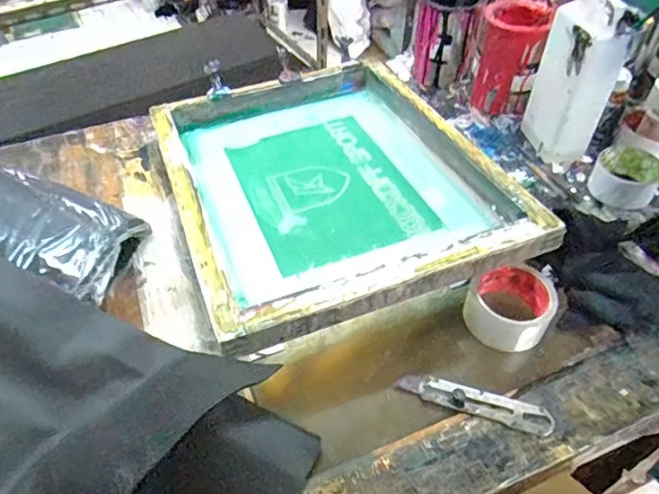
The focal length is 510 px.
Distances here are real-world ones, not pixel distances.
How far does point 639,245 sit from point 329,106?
0.515 metres

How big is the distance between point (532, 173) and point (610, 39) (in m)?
0.205

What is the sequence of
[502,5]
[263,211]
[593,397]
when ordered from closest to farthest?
[593,397] → [263,211] → [502,5]

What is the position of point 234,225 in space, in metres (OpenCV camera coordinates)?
(-0.122, -0.027, 0.654)

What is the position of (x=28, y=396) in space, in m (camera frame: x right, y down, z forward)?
(-0.293, 0.145, 0.493)

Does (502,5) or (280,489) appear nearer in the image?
(280,489)

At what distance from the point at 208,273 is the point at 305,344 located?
5.31 inches

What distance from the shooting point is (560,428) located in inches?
19.81

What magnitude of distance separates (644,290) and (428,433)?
12.99 inches

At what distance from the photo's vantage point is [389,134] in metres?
0.781

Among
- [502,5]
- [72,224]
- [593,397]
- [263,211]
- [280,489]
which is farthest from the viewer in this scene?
[502,5]

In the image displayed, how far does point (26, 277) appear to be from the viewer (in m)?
0.548

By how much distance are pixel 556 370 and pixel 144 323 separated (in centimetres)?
46.8

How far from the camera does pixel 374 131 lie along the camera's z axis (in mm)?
796

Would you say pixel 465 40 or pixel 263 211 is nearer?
pixel 263 211

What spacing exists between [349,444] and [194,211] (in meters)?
0.324

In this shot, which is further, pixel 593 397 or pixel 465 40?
pixel 465 40

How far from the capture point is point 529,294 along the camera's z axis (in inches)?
23.17

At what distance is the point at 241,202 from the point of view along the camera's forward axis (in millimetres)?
687

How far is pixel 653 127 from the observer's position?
712 millimetres

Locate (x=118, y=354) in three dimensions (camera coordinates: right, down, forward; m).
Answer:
(-0.216, 0.110, 0.518)

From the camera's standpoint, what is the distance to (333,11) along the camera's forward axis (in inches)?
102.49

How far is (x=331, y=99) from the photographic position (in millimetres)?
890
